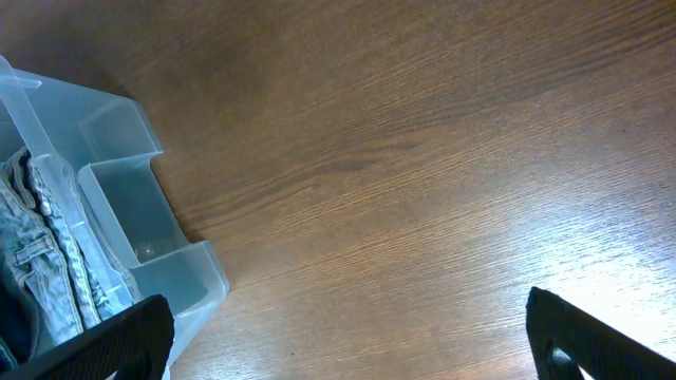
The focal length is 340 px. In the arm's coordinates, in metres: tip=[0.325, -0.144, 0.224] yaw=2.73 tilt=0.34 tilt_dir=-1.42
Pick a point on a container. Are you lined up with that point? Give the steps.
Container: at (82, 125)
Where the gripper would land: (383, 191)
Gap right in the picture ≈ -0.316 m
Gap up in the picture ≈ 0.064 m
Picture right, in the arm's axes = (cos(yaw), sin(yaw)) = (cos(2.73), sin(2.73)) = (-0.916, 0.400)
Picture up, in the arm's axes = (-sin(yaw), cos(yaw)) = (-0.400, -0.916)
Move = gap right * picture right + gap up * picture up = -0.316 * (-0.916, 0.400) + 0.064 * (-0.400, -0.916) = (0.264, -0.185) m
New position = tip + move = (0.325, -0.144) + (0.264, -0.185) = (0.589, -0.329) m
Length of the move = sqrt(0.264^2 + (-0.185)^2) = 0.322 m
Lined up (within 0.02 m)? 0.322 >= 0.02, so no
